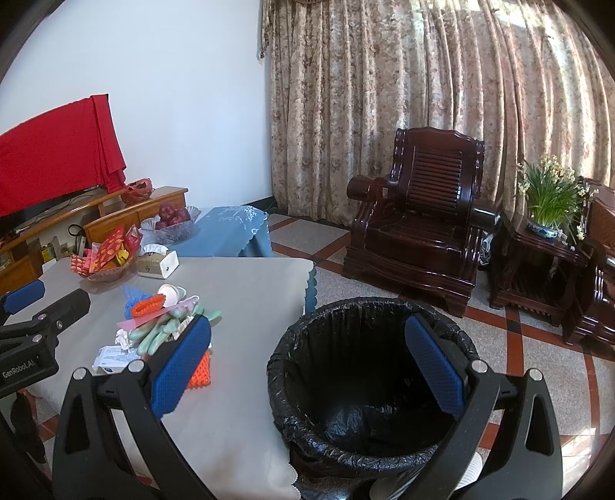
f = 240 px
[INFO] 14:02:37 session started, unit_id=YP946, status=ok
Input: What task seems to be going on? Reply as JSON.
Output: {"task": "clearing items from a table into a bin"}
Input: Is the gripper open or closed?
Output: The gripper is open.
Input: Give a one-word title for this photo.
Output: Tidying
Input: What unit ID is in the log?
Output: The unit ID is YP946.
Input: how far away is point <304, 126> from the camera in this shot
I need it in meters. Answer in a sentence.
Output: Point <304, 126> sits about 2.13 m away.
